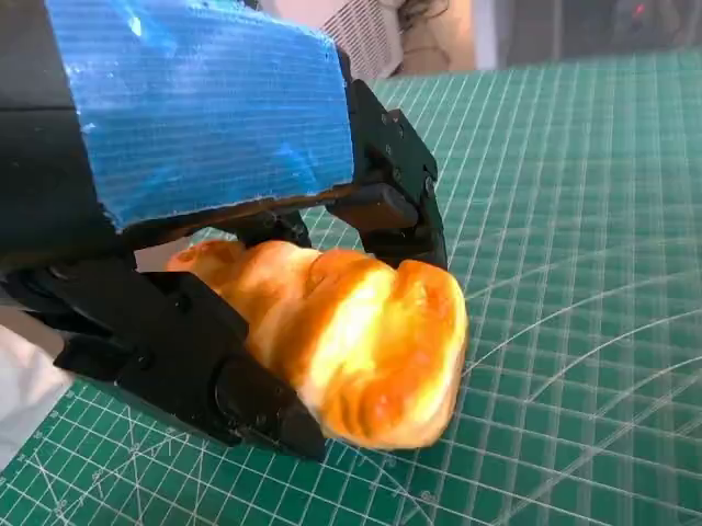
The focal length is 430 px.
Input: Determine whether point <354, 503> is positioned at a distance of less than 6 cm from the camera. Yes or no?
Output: no
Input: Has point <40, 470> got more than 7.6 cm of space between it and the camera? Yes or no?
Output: yes
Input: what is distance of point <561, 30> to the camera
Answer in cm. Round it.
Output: 115
